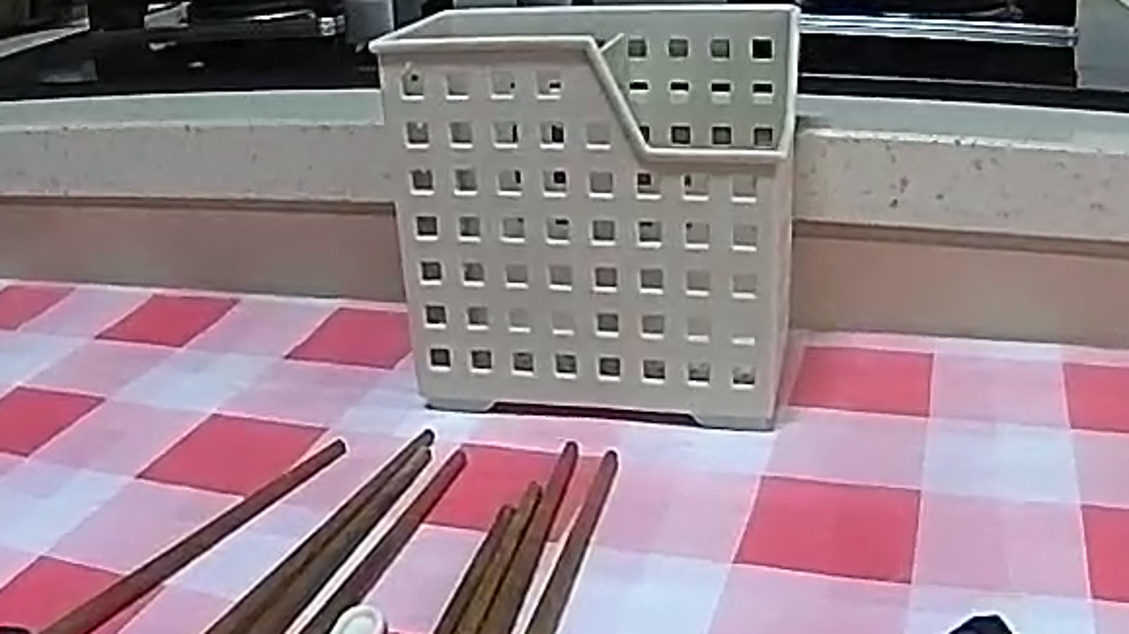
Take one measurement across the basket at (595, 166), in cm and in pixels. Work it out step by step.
True size ≈ 14.5 cm
Edge pixels: (398, 215), (790, 215)
Apparent size = 790 - 398 = 392 px
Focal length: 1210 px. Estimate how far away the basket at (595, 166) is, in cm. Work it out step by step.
Distance from the camera = focal length × true size / apparent size = 1210 × 14.5 / 392 = 44.8 cm
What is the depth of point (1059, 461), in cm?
39.9
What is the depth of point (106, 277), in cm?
65.1
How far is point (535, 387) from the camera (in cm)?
46.4
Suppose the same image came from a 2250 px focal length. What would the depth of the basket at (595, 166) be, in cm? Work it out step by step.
Distance from the camera = focal length × true size / apparent size = 2250 × 14.5 / 392 = 83.2 cm
